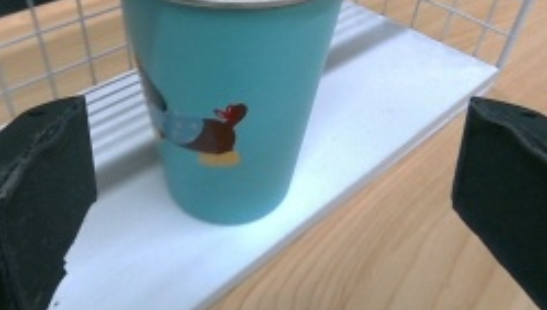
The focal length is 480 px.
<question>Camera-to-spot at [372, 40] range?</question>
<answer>34.7 centimetres</answer>
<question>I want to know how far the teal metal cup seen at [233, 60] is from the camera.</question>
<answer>14.7 centimetres</answer>
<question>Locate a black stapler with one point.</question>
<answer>Black stapler not found</answer>
